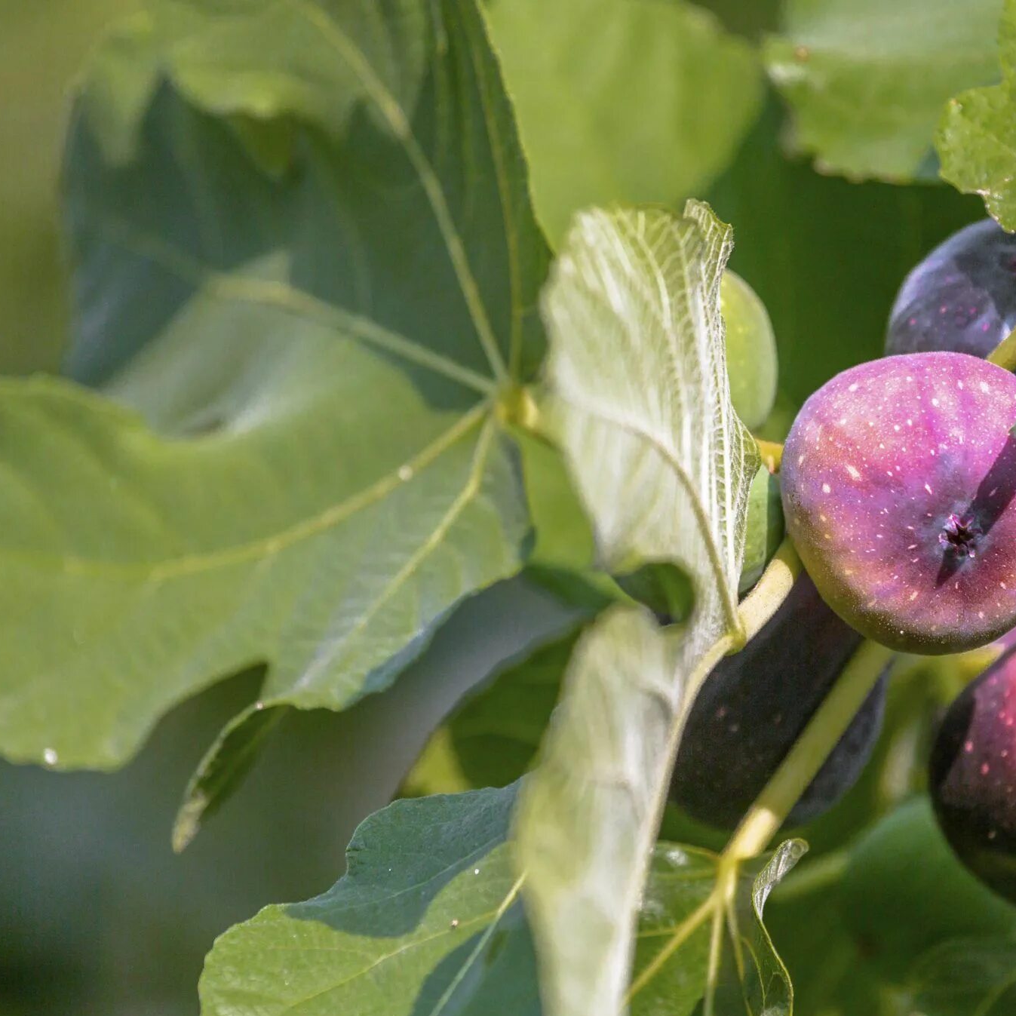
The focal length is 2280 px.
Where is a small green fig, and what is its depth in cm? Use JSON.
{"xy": [749, 349], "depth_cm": 40.7}
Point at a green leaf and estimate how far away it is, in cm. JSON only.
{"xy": [651, 399], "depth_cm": 32.6}
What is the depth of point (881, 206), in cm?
53.8
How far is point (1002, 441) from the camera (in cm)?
35.0
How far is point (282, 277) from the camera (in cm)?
52.3
